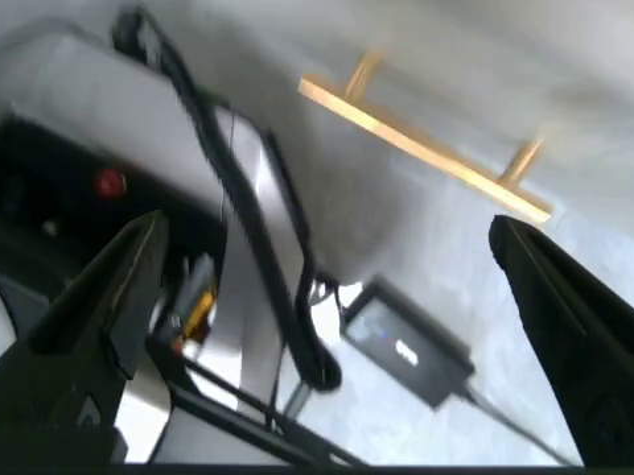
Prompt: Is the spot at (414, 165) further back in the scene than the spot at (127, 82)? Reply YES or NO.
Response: YES

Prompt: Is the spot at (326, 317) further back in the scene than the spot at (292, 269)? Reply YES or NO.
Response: YES

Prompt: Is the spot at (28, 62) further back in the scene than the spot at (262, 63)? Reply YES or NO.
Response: NO

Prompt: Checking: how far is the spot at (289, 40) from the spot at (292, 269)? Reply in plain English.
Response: Roughly 0.37 m.

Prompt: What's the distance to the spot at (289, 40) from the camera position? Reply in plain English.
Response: 0.64 m or so.

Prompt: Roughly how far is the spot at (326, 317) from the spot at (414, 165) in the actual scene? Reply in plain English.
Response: Just about 0.29 m.

